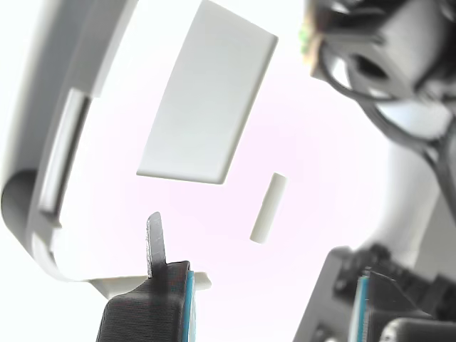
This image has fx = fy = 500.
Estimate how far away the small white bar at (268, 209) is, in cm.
37.5
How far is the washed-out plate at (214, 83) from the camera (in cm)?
30.0
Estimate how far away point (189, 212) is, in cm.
31.4
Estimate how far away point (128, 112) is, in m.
0.234
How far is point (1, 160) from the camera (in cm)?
23.6
